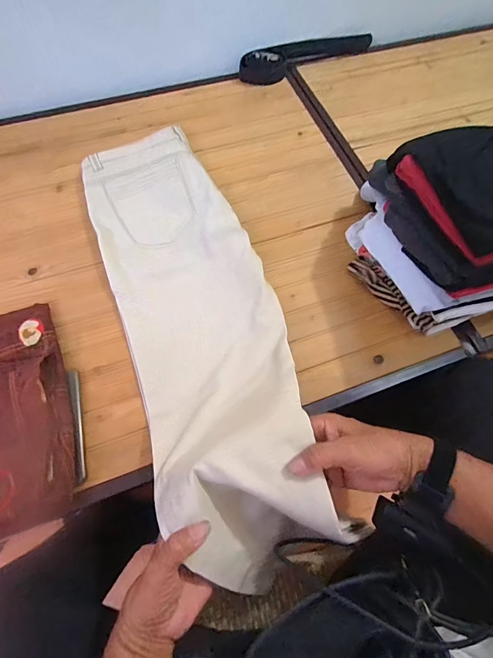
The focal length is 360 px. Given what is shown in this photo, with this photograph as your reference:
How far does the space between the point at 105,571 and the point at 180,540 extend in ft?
0.84

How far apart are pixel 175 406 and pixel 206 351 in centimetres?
9.4

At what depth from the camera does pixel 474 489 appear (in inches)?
12.80

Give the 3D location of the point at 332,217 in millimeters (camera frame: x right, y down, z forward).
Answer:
(161, -209, 668)

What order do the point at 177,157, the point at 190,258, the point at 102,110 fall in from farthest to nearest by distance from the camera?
the point at 102,110 > the point at 177,157 > the point at 190,258

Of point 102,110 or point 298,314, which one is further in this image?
point 102,110

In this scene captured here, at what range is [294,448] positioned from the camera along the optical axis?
356 millimetres

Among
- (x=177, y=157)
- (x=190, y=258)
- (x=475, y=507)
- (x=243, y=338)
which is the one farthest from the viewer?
(x=177, y=157)

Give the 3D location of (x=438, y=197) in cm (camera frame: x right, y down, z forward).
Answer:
(24.3, -16.6, 45.0)

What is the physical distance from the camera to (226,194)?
26.74 inches

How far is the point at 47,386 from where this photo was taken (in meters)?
0.49

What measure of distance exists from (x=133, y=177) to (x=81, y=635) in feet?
2.29

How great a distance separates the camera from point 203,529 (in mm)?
331

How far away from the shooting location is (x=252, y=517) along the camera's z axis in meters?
0.41

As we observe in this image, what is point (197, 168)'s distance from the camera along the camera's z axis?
0.66m

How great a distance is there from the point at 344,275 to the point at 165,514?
0.45 m

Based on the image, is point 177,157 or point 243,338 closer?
point 243,338

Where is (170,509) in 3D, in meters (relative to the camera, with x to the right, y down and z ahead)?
(-0.079, 0.186, 0.366)

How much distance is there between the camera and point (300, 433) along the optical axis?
36.5cm

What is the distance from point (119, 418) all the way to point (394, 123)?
0.85 m

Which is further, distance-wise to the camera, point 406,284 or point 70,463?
point 406,284

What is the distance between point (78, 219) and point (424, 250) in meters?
0.59

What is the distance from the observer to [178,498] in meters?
0.36
